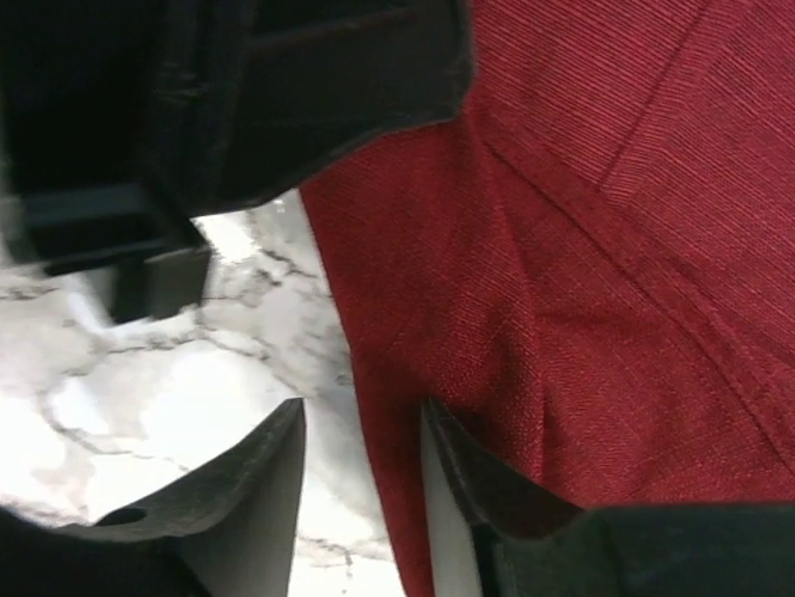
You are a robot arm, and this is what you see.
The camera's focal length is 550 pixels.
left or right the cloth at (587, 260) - right
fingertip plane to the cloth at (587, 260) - 31 mm
